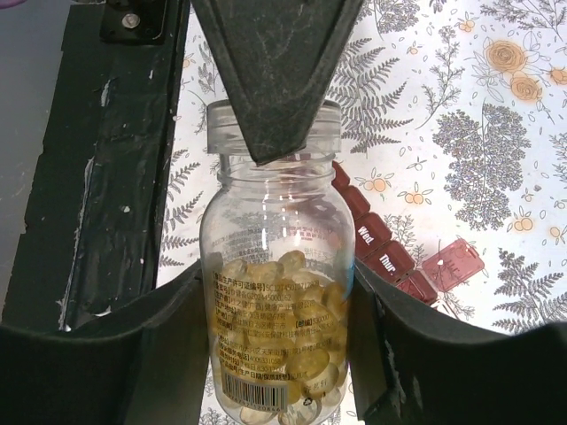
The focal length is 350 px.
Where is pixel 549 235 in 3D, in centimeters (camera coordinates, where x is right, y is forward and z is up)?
(23.1, 29.9, -1.7)

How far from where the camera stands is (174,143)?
0.336 meters

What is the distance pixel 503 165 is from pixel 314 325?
30.3cm

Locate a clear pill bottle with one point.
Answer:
(279,310)

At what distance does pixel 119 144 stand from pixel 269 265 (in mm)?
302

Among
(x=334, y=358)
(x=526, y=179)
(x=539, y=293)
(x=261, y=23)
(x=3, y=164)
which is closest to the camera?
(x=261, y=23)

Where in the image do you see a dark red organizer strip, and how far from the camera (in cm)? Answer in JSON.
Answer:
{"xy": [383, 250], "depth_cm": 27.8}

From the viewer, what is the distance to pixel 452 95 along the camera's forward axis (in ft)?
1.122

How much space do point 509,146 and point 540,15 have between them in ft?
0.538

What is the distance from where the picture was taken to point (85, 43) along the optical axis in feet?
1.235

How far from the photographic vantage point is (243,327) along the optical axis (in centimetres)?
10.0

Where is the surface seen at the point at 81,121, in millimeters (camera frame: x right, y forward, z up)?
(-205, 348, 95)

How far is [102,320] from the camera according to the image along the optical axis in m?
0.079

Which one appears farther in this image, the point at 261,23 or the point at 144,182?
the point at 144,182

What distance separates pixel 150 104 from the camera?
0.353 metres

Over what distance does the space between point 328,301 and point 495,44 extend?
1.267ft

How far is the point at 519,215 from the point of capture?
0.305 m

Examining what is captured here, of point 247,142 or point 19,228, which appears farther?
point 19,228

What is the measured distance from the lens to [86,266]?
306 mm
